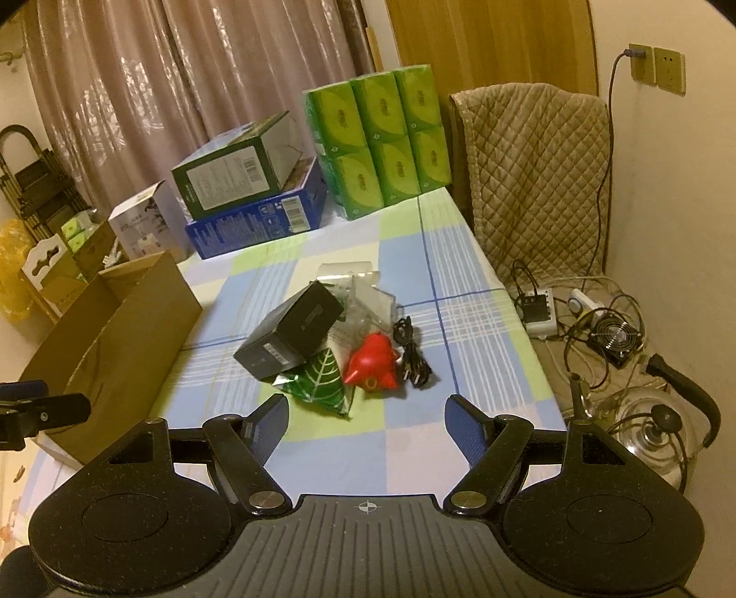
Q: is the red figurine narrow enough for a gripper opening of 9 centimeters? True or false?
A: true
Q: Given the cardboard box at (113,347), is the red figurine left or right of it in the image?
A: right
